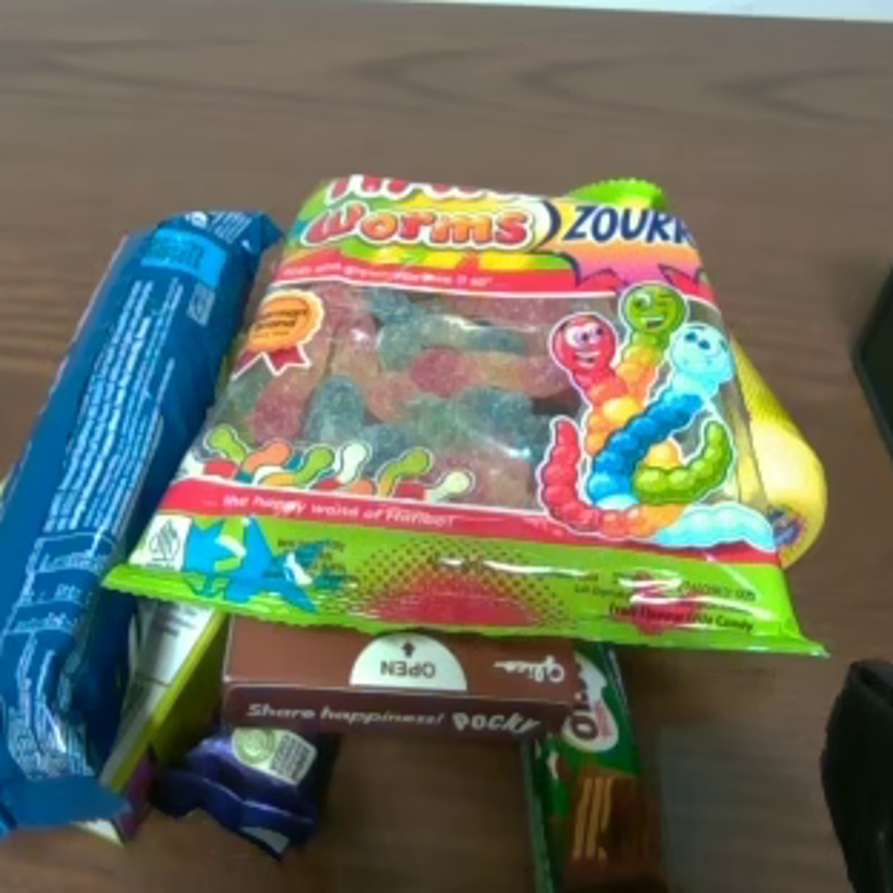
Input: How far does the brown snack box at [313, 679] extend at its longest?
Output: 0.074 m.
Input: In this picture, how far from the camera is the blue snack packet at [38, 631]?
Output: 0.183 m.
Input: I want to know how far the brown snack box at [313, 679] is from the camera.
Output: 0.191 m.
